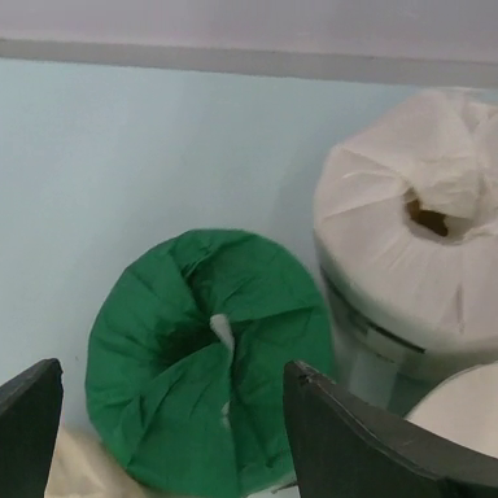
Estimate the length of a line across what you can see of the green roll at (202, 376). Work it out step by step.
Real span ≈ 11.1 cm
Endpoints: (161, 491), (254, 233)
Span in the image = √((254 - 161)² + (491 - 233)²) = 274 px
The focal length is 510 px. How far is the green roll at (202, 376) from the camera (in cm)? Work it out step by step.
Distance from the camera = focal length · real span / span in the image = 510 · 11.1 / 274 = 20.7 cm
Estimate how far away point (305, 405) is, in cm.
12.5
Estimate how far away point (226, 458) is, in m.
0.186
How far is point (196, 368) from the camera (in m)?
0.193
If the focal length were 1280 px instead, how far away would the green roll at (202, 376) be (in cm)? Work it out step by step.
Distance from the camera = focal length · real span / span in the image = 1280 · 11.1 / 274 = 51.9 cm
